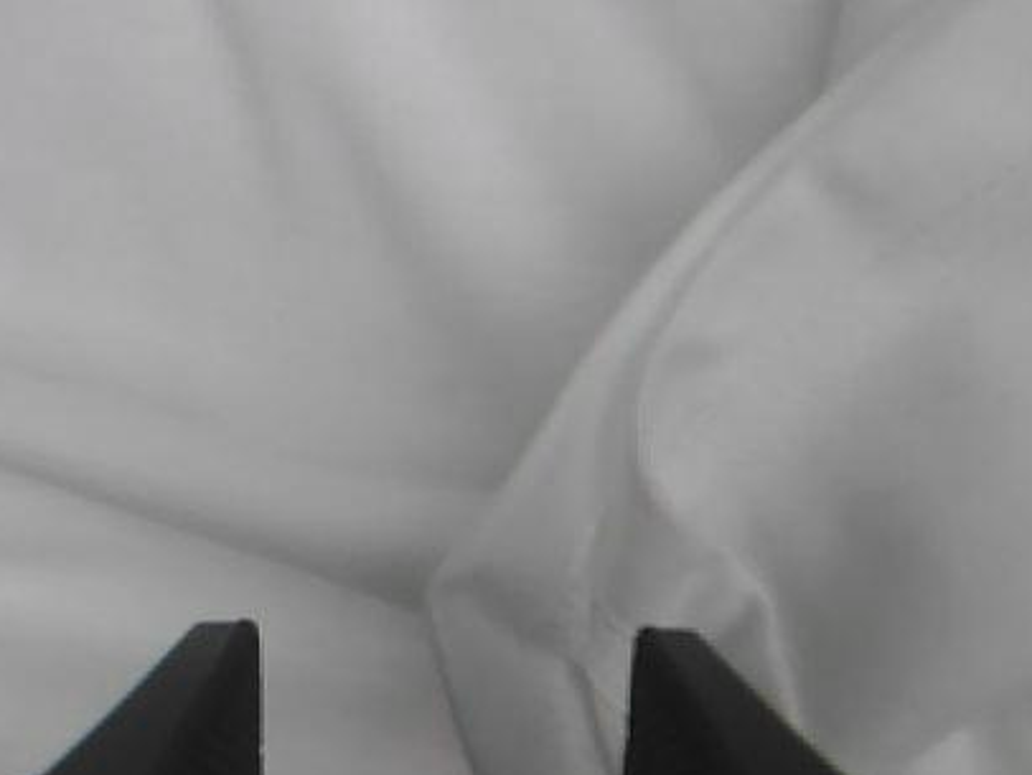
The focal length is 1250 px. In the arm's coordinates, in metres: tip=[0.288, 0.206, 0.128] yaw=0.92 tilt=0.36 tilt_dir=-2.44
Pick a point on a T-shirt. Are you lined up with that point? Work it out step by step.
T-shirt: at (258, 217)
Where the gripper would land: (544, 568)
Gap right in the image: about -0.037 m
Gap up in the image: about 0.041 m
Image right, in the arm's axes = (cos(yaw), sin(yaw)) = (cos(0.92), sin(0.92)) = (0.606, 0.796)
Image up, in the arm's axes = (-sin(yaw), cos(yaw)) = (-0.796, 0.606)
Move = gap right * image right + gap up * image up = -0.037 * (0.606, 0.796) + 0.041 * (-0.796, 0.606) = (-0.055, -0.005) m
Goal = tip + move = (0.288, 0.206) + (-0.055, -0.005) = (0.233, 0.201) m
Length of the move = sqrt((-0.055)^2 + (-0.005)^2) = 0.055 m
Lined up (within 0.02 m)? 0.055 >= 0.02, so no
